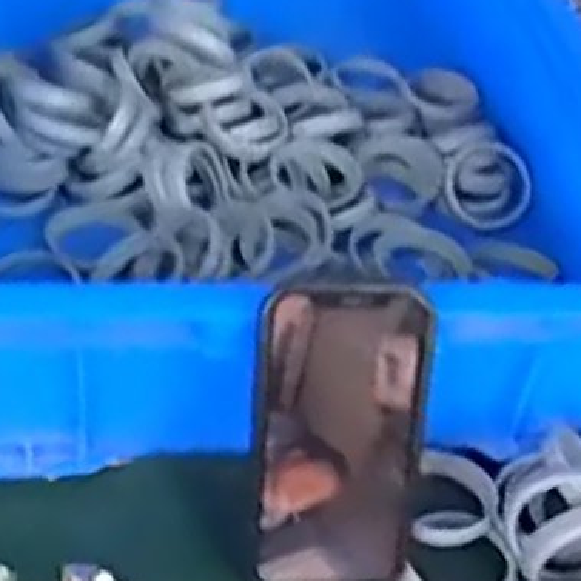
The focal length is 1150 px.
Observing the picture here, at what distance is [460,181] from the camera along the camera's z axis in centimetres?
77.4

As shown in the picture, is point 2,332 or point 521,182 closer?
point 2,332

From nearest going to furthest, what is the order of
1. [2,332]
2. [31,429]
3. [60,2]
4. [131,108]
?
[2,332] → [31,429] → [131,108] → [60,2]

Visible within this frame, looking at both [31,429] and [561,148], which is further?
[561,148]

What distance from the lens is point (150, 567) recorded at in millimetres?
530

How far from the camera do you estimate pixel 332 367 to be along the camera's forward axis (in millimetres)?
504

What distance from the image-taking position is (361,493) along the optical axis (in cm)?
52.4

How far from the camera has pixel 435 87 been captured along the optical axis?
920 mm

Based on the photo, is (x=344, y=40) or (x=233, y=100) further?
(x=344, y=40)

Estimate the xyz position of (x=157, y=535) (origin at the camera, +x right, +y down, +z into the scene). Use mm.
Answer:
(-64, 118, 547)

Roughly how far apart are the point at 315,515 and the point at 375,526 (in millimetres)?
29

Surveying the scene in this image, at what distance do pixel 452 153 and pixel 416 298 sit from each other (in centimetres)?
30.2

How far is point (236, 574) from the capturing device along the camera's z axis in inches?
20.91

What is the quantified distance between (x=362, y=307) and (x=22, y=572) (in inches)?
8.02

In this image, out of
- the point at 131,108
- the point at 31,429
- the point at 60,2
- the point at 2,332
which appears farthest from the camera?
the point at 60,2

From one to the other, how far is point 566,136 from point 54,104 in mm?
323

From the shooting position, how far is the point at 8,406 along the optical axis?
1.764ft

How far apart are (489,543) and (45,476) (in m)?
0.22

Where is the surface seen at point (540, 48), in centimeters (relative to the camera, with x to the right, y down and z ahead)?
(16.6, -16.1, 77.6)

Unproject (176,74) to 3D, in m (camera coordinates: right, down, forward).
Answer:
(-0.081, -0.153, 0.817)

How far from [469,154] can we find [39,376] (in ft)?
1.19

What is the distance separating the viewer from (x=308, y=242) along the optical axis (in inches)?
27.97

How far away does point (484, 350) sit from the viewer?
21.75 inches
